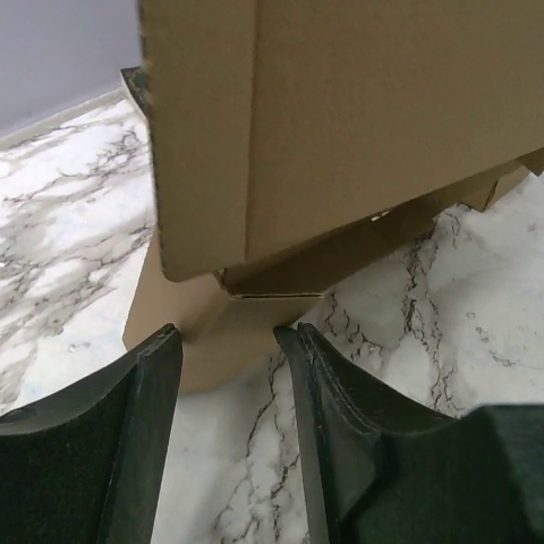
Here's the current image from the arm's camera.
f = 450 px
**Question:** Should the jaws be shifted right to match up with the box at 294,110? Reply YES or NO.
**Answer:** YES

**Question:** I'd like the distance from the camera to the box at 294,110. (Unit: cm) Digits only.
**Answer:** 8.5

